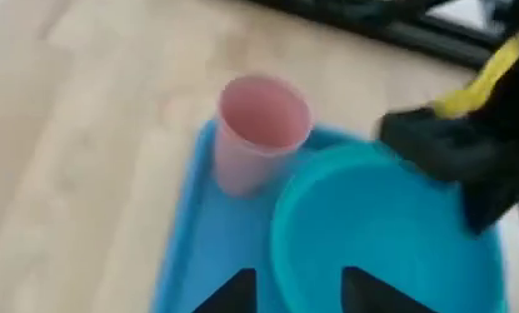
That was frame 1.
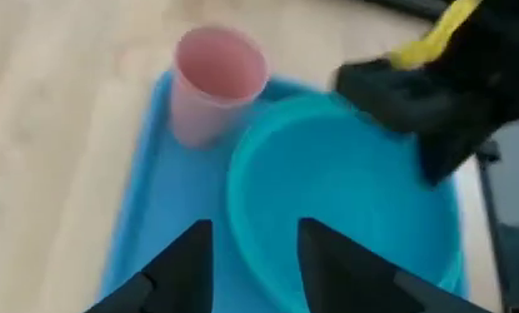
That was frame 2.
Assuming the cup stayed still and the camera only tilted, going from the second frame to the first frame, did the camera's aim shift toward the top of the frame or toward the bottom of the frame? toward the top of the frame
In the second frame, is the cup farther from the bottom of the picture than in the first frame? yes
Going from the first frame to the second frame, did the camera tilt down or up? down
